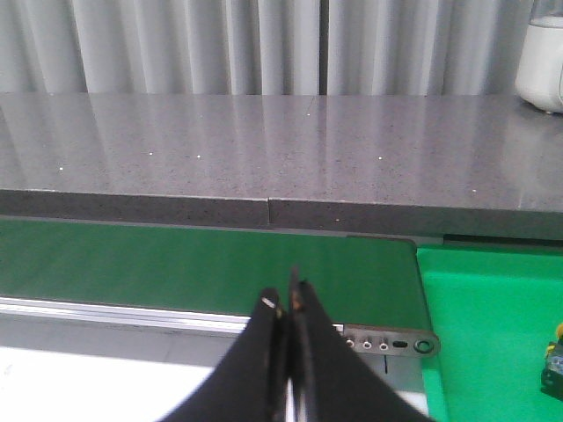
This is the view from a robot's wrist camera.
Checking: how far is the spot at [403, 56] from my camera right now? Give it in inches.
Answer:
44.5
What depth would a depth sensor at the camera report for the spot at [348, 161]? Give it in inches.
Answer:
27.1
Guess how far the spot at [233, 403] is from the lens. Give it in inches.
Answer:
2.6
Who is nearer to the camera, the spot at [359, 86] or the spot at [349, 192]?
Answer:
spot at [349, 192]
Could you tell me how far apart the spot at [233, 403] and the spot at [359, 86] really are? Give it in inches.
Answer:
45.9
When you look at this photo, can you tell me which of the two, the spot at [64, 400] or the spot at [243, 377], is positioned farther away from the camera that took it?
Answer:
spot at [64, 400]
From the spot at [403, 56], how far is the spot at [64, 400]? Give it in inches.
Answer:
41.4
